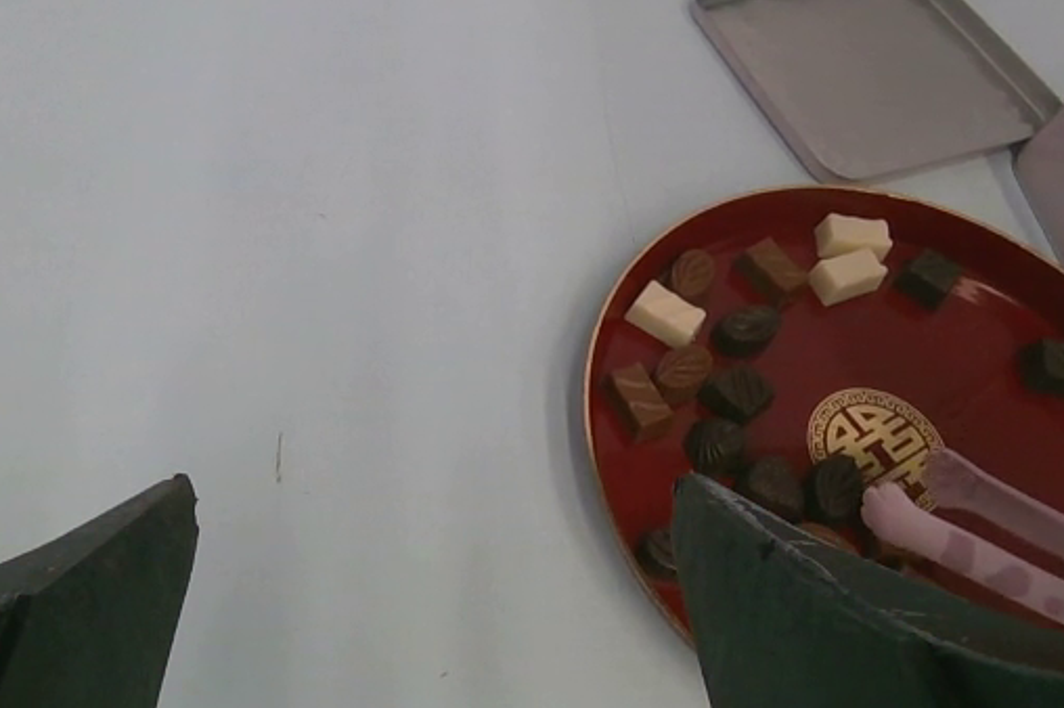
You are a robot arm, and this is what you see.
Prompt: Please tell me the depth of the chocolate at (738, 394) as seen from the camera. (Unit: centimetres)
Response: 39.3 cm

Prompt: How wide is the chocolate at (738, 394), so I know how far to open the claw (centimetres)?
Response: 2.9 cm

Prompt: Distance from the chocolate at (738, 394) to the red plate at (943, 361) (centimetres)?
Response: 12.6 cm

Prompt: What's the range from the camera to the red plate (centimetres)?
Response: 42.6 cm

